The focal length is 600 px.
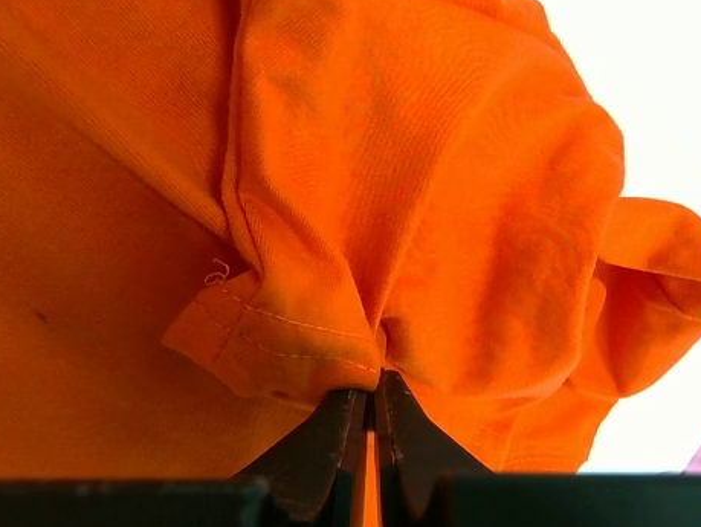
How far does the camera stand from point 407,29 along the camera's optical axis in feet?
0.399

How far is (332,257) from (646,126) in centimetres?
15.4

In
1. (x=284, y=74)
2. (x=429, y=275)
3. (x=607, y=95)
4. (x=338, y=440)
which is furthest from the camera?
(x=607, y=95)

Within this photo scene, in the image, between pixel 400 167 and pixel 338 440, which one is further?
pixel 400 167

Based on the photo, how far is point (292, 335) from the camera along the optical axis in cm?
12.3

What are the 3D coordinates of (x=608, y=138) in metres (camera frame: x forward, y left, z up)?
(0.159, -0.068, 0.033)

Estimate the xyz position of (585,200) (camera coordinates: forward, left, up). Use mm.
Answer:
(151, -59, 16)

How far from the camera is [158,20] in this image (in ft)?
0.358

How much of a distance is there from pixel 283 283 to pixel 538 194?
72 mm

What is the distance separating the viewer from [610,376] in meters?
0.219

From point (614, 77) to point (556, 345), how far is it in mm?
96

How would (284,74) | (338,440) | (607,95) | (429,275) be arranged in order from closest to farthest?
(338,440), (284,74), (429,275), (607,95)

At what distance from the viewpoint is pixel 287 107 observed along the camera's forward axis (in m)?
0.117

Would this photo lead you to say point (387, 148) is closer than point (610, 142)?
Yes

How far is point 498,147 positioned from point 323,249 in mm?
52

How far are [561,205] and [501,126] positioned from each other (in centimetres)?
2.6

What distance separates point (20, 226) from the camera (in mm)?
104

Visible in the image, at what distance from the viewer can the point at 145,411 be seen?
0.125m

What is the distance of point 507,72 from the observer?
13.5 centimetres

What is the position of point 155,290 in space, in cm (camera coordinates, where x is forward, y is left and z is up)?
(11.9, 3.8, -0.6)

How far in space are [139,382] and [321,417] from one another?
4.1 centimetres

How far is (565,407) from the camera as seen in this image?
0.782ft

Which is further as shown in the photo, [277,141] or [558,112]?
[558,112]
